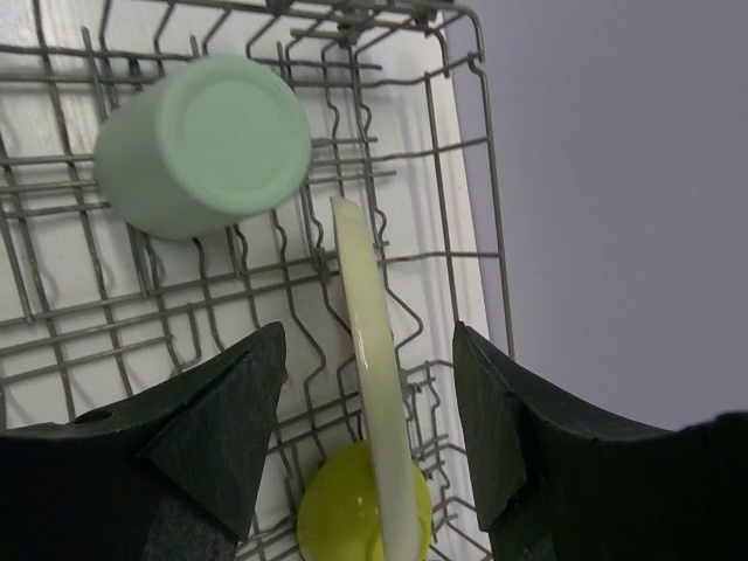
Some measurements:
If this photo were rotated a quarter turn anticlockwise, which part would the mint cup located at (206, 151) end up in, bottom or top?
bottom
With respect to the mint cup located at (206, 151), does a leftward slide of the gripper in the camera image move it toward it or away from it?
toward it
